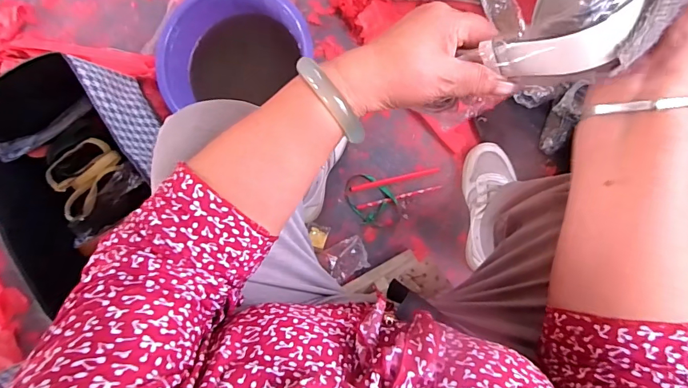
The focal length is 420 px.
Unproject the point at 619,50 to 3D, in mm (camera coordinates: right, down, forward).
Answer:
(168, -87, 253)

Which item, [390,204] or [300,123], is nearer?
[300,123]

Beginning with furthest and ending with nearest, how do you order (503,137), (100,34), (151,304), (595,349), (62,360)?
(100,34) → (503,137) → (595,349) → (151,304) → (62,360)

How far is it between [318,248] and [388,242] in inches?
5.58

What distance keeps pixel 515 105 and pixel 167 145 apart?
0.656 meters

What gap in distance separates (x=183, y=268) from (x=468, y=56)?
25.7 cm

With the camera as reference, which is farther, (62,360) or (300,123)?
(300,123)

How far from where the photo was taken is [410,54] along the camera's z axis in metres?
0.279

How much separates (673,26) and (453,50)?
132 millimetres

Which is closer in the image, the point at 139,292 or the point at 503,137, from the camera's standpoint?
the point at 139,292

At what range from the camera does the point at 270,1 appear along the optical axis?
2.508ft

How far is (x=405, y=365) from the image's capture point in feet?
0.827

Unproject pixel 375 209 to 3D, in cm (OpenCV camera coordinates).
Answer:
(6.3, 3.1, 83.1)

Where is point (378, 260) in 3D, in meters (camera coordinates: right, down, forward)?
(0.070, 0.135, 0.839)

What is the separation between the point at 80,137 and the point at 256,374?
2.797 ft

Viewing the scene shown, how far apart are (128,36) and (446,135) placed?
0.725m

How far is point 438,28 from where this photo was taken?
280 millimetres

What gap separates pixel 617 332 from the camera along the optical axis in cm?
28.2

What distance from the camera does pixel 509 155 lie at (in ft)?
2.607

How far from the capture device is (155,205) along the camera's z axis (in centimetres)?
30.6

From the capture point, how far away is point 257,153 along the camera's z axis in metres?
0.296

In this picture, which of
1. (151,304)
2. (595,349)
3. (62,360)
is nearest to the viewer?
(62,360)

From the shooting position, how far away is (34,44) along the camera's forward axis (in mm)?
930
